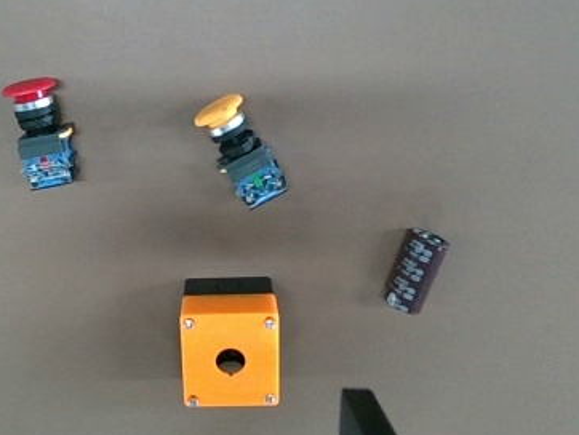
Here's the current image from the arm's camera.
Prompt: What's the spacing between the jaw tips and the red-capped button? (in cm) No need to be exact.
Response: about 32 cm

